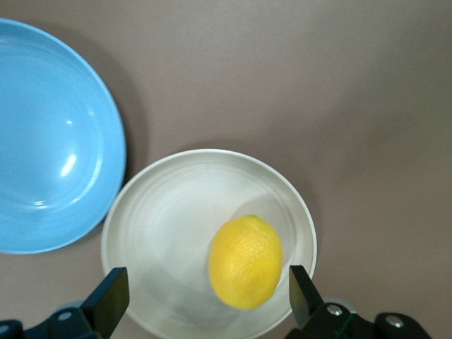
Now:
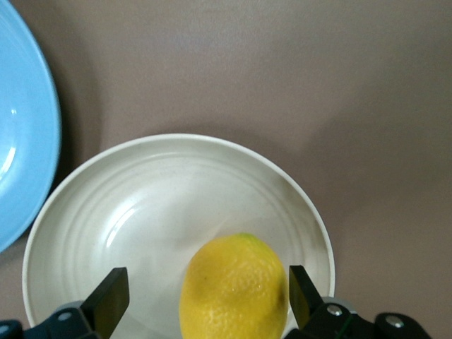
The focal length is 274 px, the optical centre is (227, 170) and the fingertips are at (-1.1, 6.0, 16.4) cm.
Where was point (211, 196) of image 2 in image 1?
[227, 189]
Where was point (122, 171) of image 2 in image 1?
[165, 175]
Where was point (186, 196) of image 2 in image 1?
[210, 190]
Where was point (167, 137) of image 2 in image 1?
[196, 151]
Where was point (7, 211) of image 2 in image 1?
[90, 204]
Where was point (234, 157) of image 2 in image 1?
[242, 163]
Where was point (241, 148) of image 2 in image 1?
[247, 157]
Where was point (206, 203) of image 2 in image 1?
[224, 194]
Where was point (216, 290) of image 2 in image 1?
[233, 251]
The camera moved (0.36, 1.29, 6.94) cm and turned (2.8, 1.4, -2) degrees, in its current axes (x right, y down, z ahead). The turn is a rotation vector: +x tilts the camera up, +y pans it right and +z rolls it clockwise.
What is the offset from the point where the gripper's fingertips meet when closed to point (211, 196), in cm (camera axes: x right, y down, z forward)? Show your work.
In image 1: (227, 189)
Lens distortion: small
With the camera's turn undone = (227, 189) rotated by (-2.8, -1.4, 2) degrees = (219, 202)
Disparity in x = 219 - 211 = 8 px, too small to triangulate
Depth ~ 17.3 cm
Right of the camera = (x - centre x) * depth / focal length = (211 - 227) * 17.3 / 274 = -1.0 cm
Down from the camera = (y - centre y) * depth / focal length = (196 - 170) * 17.3 / 274 = 1.6 cm
Offset = (right, down, depth) - fingertips = (-1.0, 1.6, 17.3) - (-1.1, 6.0, 16.4) = (0.1, -4.4, 0.9) cm
If I closed now, would that point be between the fingertips? no
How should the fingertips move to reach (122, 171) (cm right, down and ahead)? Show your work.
In image 1: (165, 175)
Lens distortion: small
With the camera's turn undone = (165, 175) rotated by (-2.8, -1.4, 2) degrees = (157, 186)
Disparity in x = 157 - 122 = 35 px
Pixels from centre = 157 - 227 = -70 px
Depth = (focal length * move right - pixels from centre * move ahead) / disparity = (274 * 0.36 - (-70) * 6.94) / 35 = (98.64 - (-485.8)) / 35 = 584.44 / 35 = 16.7 cm
Right of the camera = (x - centre x) * depth / focal length = (122 - 227) * 16.7 / 274 = -6.4 cm
Down from the camera = (y - centre y) * depth / focal length = (171 - 170) * 16.7 / 274 = 0.1 cm
Offset = (right, down, depth) - fingertips = (-6.4, 0.1, 16.7) - (-1.1, 6.0, 16.4) = (-5.3, -5.9, 0.3) cm
If I closed now, would that point be between the fingertips? no
